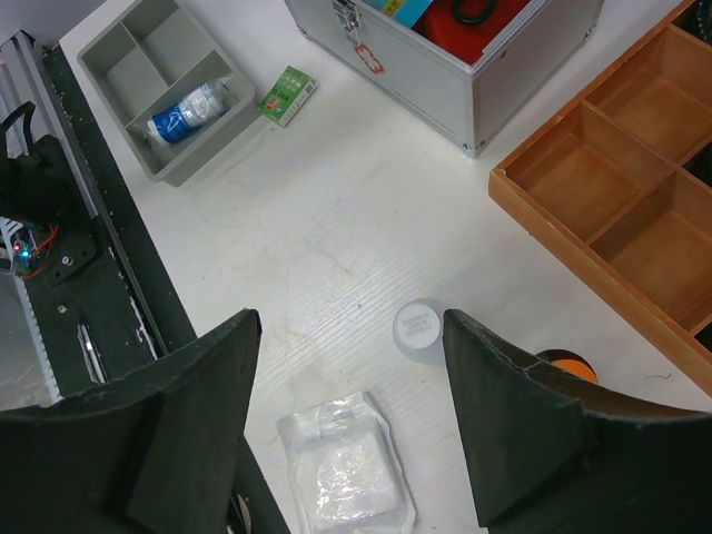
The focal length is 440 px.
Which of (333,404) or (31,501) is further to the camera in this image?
(333,404)

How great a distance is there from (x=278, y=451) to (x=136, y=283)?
238mm

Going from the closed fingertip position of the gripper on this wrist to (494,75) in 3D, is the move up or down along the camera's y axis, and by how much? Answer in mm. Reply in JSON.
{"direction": "up", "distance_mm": 153}

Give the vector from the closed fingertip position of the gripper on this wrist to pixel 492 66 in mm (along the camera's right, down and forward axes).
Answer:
(94, -154, 143)

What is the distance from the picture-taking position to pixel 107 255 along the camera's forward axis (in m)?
0.472

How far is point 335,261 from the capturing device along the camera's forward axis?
0.402 m

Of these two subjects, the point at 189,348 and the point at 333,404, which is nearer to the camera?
the point at 189,348

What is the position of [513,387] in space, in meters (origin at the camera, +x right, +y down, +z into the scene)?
(0.031, 0.023, 0.084)

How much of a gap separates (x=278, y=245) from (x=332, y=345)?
0.112 m

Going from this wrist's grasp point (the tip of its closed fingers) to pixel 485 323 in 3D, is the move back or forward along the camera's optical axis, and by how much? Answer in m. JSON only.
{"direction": "forward", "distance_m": 0.204}

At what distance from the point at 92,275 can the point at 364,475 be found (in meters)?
0.357

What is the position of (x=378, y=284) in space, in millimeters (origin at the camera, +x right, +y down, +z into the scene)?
(20, 14, 386)

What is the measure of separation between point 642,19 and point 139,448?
491 millimetres

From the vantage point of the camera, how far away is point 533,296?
34.8cm

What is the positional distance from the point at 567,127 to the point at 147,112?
0.417 m

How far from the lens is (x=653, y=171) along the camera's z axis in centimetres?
32.0

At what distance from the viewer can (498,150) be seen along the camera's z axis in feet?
1.265

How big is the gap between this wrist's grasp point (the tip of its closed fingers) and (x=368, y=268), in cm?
24.3

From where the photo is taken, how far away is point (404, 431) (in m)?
0.350

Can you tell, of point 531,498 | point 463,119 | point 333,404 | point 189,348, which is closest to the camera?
point 531,498

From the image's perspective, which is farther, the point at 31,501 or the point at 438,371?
the point at 438,371

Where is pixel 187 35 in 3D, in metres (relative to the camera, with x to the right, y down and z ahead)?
(-0.205, -0.284, 0.523)

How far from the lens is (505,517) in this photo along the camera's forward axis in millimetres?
90

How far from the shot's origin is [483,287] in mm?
361

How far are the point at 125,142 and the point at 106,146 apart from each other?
3.9 centimetres

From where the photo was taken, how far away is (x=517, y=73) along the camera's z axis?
0.331 metres

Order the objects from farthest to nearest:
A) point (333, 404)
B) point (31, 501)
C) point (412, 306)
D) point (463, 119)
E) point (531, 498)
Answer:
point (333, 404)
point (463, 119)
point (412, 306)
point (531, 498)
point (31, 501)
